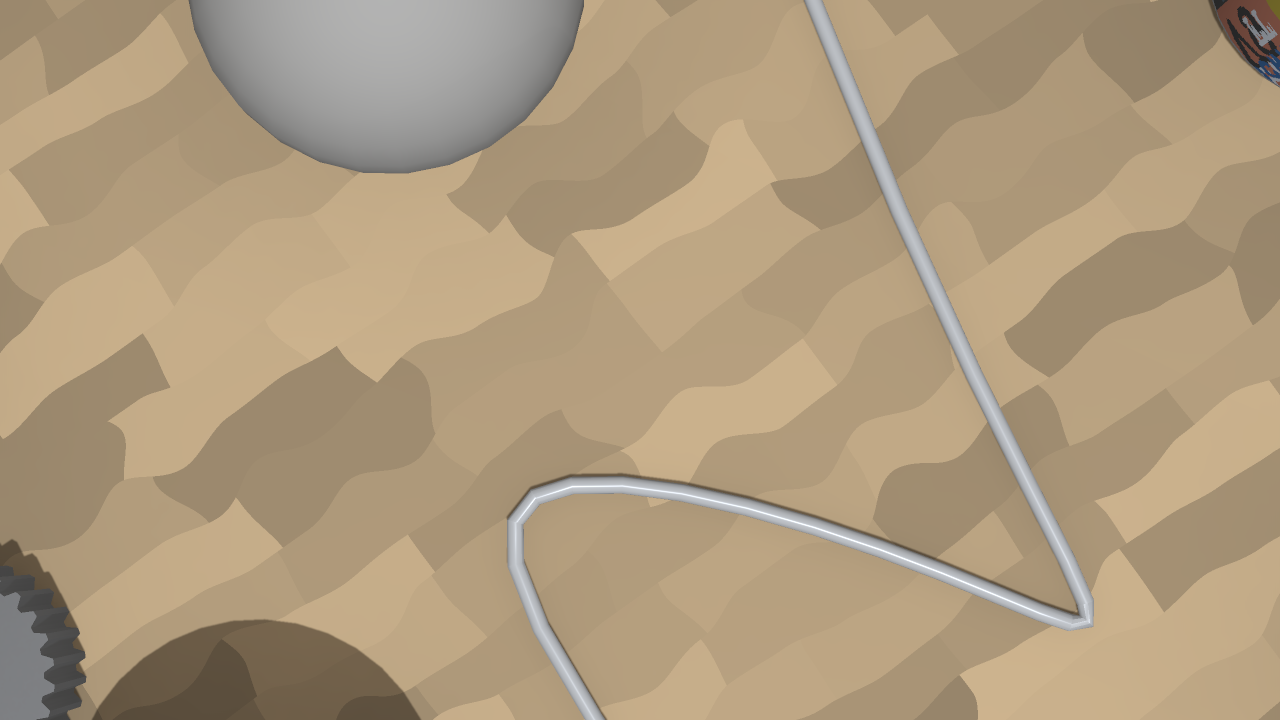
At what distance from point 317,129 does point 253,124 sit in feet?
0.169

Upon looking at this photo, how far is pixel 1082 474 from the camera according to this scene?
409 mm

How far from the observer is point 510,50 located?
1.188ft

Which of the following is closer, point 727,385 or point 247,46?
point 247,46

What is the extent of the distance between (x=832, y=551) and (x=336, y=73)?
126 mm

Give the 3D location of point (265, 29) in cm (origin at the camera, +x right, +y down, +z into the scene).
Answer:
(-5.9, -5.2, 35.6)

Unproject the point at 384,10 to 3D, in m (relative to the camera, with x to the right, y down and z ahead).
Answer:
(-0.039, -0.054, 0.351)

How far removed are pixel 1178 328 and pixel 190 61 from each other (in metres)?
0.186

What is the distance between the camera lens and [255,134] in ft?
1.358

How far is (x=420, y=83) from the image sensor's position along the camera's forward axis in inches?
14.08

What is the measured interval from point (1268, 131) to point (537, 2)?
0.464 ft

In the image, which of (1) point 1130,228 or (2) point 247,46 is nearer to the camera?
(2) point 247,46

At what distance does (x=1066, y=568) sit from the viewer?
40.5 cm

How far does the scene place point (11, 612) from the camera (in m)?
0.386

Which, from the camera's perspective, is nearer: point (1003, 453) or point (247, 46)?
point (247, 46)

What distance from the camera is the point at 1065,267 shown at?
0.412 meters

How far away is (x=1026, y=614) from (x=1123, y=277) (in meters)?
0.064

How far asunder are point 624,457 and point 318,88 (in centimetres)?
9.3

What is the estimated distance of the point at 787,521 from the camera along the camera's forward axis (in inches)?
15.97

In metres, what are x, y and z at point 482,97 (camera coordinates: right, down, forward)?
(-0.025, -0.042, 0.365)

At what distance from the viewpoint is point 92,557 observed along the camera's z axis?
1.340ft
